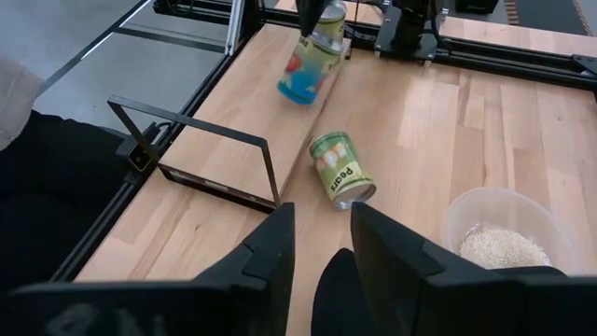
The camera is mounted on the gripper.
- Jaw opening for the tomato can near (313, 61) (meters)? Leave out the unit.
= 0.058
- Please tell me how long the tomato can near (313, 61) is. I need it in meters. Leave out the unit.
= 0.107
- How far off is the tomato can near (313, 61) from whoever took this picture (meters)? Leave out the unit.
= 0.435
